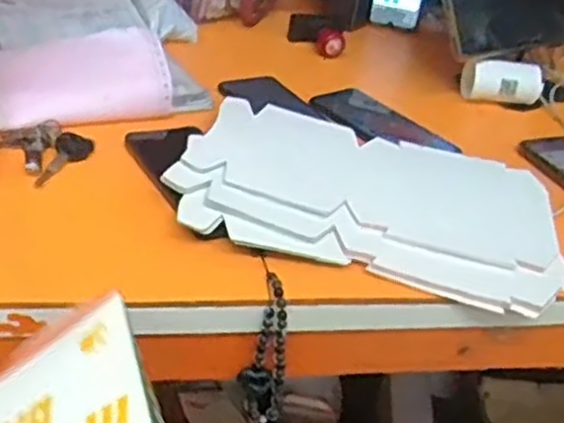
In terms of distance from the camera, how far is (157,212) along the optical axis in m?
0.624

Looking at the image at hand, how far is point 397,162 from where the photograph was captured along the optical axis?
2.450 feet

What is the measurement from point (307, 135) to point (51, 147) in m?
0.244

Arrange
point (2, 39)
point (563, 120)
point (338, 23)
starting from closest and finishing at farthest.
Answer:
1. point (2, 39)
2. point (563, 120)
3. point (338, 23)

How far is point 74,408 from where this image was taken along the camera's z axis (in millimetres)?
302

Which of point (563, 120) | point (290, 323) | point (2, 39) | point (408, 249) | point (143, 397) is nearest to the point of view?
point (143, 397)

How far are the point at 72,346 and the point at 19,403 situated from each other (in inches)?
1.42

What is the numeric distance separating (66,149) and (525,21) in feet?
2.791

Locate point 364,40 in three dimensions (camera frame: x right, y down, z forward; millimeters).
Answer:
(124, -256, 1129)

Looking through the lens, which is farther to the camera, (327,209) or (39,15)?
(39,15)

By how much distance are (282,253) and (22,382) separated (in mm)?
285

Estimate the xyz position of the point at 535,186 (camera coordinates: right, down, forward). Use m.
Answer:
(0.248, -0.025, 0.749)

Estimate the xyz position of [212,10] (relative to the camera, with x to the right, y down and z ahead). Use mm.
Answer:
(-92, -269, 1003)

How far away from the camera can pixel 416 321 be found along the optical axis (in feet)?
1.923

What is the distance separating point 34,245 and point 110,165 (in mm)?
115

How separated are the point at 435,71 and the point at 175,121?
0.536 meters

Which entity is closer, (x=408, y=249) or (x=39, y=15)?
(x=408, y=249)

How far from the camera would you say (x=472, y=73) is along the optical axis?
0.921 m

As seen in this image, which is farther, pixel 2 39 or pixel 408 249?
pixel 2 39

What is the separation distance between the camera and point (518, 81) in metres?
0.922

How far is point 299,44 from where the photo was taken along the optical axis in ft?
3.204

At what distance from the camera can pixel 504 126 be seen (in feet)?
3.032

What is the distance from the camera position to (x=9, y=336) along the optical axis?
1.650ft
